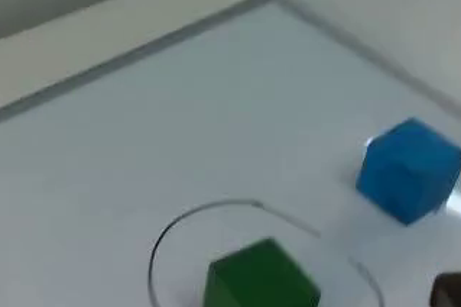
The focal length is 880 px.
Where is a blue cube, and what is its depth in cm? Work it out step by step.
Pixel: (411, 170)
Opposite edges: (370, 144), (447, 196)
Size in pixels = √((447 − 370)² + (196 − 144)²) = 93 px
True size ≈ 7.1 cm
Distance from the camera = focal length × true size ÷ size in pixels = 880 × 7.1 ÷ 93 = 67.2 cm
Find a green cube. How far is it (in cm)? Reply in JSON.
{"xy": [259, 297], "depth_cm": 52.6}
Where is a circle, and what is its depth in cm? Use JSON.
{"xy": [220, 228], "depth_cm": 63.2}
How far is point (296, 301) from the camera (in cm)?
52.8
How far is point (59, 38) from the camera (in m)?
0.814
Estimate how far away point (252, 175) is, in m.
0.674
